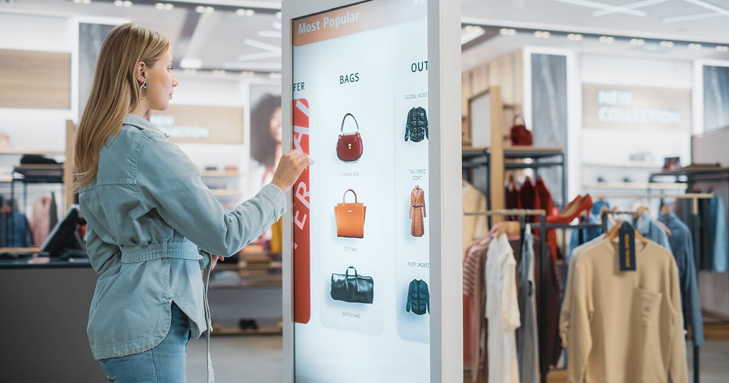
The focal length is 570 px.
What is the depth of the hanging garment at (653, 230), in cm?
398.0
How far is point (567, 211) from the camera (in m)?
3.922
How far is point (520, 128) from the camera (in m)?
4.984
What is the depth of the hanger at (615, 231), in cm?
336.1
